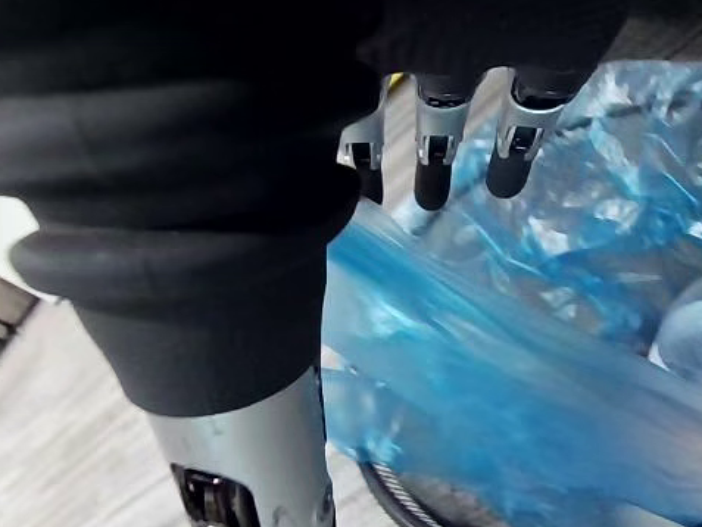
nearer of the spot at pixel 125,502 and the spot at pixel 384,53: spot at pixel 384,53
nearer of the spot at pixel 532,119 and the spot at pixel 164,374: spot at pixel 164,374
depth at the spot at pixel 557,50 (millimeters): 75
